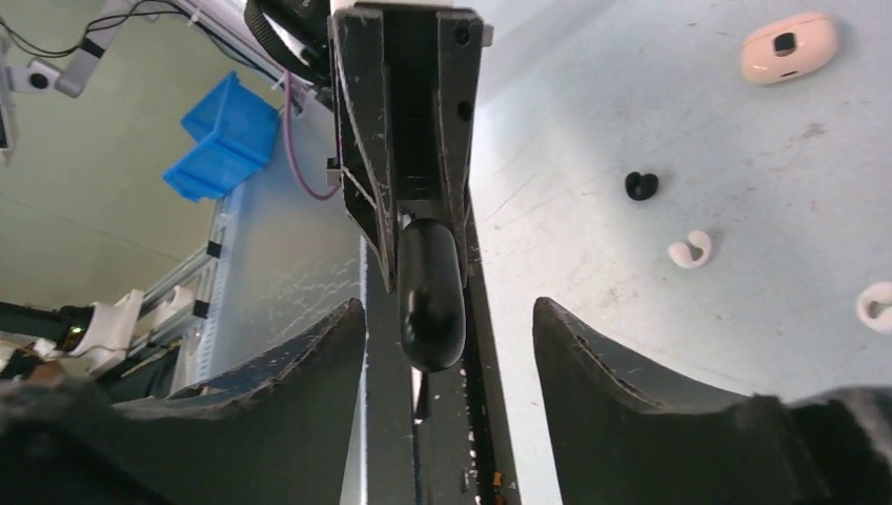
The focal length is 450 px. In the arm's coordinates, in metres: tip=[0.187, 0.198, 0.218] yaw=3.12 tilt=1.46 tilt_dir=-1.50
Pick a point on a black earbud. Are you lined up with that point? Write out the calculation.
Black earbud: pixel (642, 184)
Spot straight below the gripper: (453, 310)
Error right in the picture ~ 0.038 m
Error up in the picture ~ 0.164 m
Picture right, in the arm's axes = (cos(yaw), sin(yaw)) = (cos(3.12), sin(3.12)) = (-1.000, 0.022)
Picture up, in the arm's axes = (-sin(yaw), cos(yaw)) = (-0.022, -1.000)
Move = error right * picture right + error up * picture up = 0.038 * (-1.000, 0.022) + 0.164 * (-0.022, -1.000) = (-0.042, -0.163) m
Goal = tip + move = (0.187, 0.198) + (-0.042, -0.163) = (0.145, 0.035) m
Length of the move = sqrt((-0.042)**2 + (-0.163)**2) = 0.168 m
Lined up (within 0.02 m)? 0.168 >= 0.02, so no
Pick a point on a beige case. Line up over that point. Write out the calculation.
Beige case: pixel (769, 65)
Spot straight below the gripper: (453, 310)
Error right in the picture ~ 0.140 m
Error up in the picture ~ 0.212 m
Picture right, in the arm's axes = (cos(yaw), sin(yaw)) = (cos(3.12), sin(3.12)) = (-1.000, 0.022)
Picture up, in the arm's axes = (-sin(yaw), cos(yaw)) = (-0.022, -1.000)
Move = error right * picture right + error up * picture up = 0.140 * (-1.000, 0.022) + 0.212 * (-0.022, -1.000) = (-0.145, -0.209) m
Goal = tip + move = (0.187, 0.198) + (-0.145, -0.209) = (0.042, -0.011) m
Length of the move = sqrt((-0.145)**2 + (-0.209)**2) = 0.254 m
Lined up already (within 0.02 m)? 0.254 >= 0.02, so no
